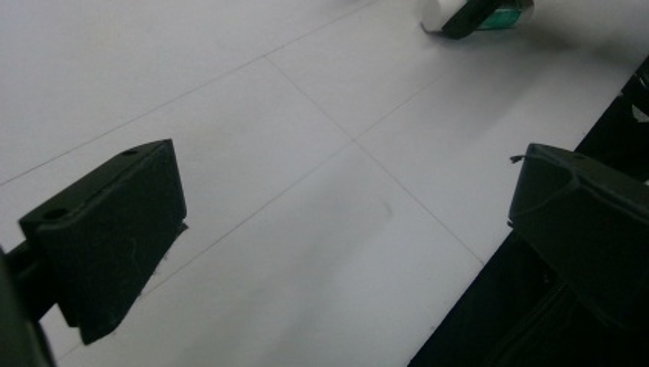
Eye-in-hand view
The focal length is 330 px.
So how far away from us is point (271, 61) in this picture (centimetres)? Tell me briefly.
From the viewpoint of this photo, point (271, 61) is 23.7 cm away.

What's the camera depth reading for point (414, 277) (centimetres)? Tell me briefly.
From the lens, point (414, 277) is about 18.0 cm away.

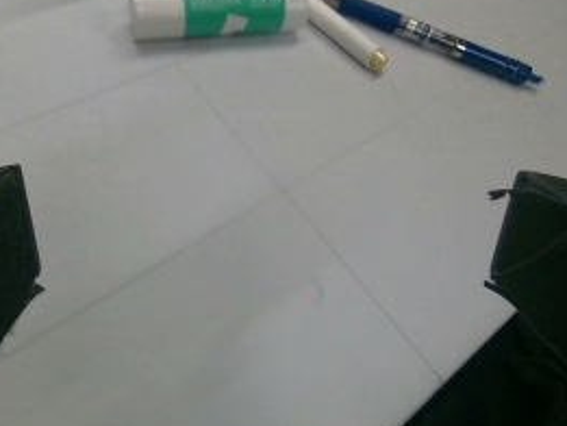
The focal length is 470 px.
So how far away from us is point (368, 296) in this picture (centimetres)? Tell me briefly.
From the viewpoint of this photo, point (368, 296) is 21.1 cm away.

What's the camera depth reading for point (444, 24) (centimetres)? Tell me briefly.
From the lens, point (444, 24) is about 32.4 cm away.

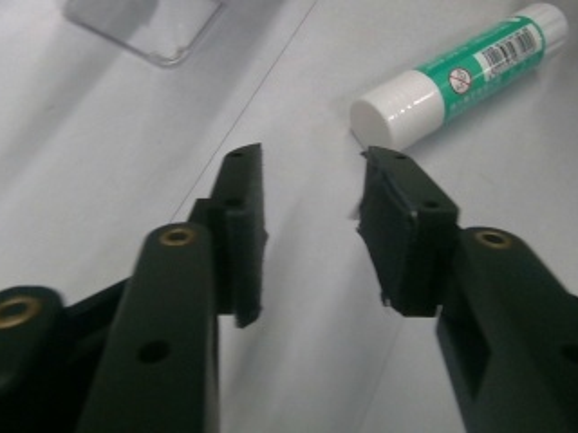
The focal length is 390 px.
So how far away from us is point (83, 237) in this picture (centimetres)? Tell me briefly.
From the viewpoint of this photo, point (83, 237) is 14.1 cm away.

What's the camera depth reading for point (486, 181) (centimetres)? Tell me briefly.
From the lens, point (486, 181) is about 16.3 cm away.

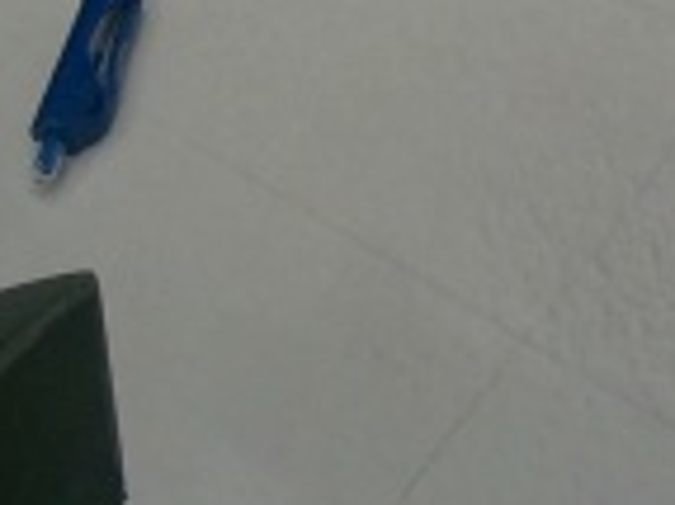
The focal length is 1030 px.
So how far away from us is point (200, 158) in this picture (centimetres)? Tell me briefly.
From the viewpoint of this photo, point (200, 158) is 25.2 cm away.

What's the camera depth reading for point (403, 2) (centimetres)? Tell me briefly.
From the lens, point (403, 2) is about 26.6 cm away.

